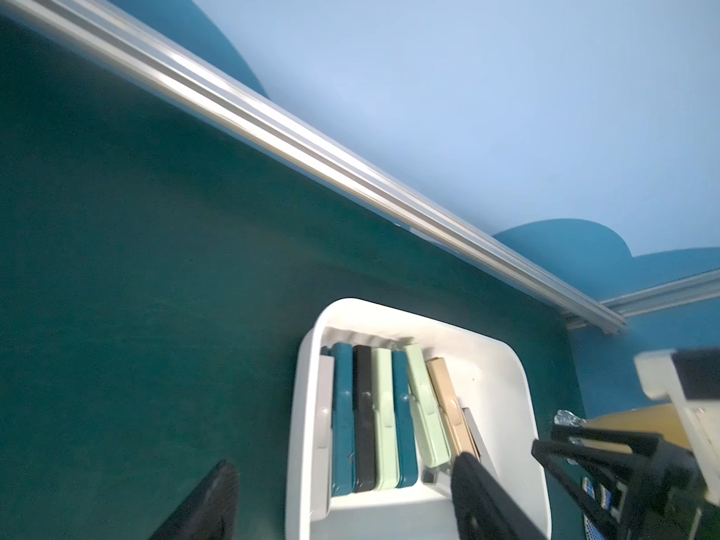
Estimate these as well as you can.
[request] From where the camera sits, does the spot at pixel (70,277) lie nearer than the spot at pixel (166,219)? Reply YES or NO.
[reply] YES
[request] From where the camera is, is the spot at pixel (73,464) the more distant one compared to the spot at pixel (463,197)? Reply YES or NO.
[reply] NO
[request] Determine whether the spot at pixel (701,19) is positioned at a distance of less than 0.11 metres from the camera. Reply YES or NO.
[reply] NO
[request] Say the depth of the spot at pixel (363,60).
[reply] 0.293 metres
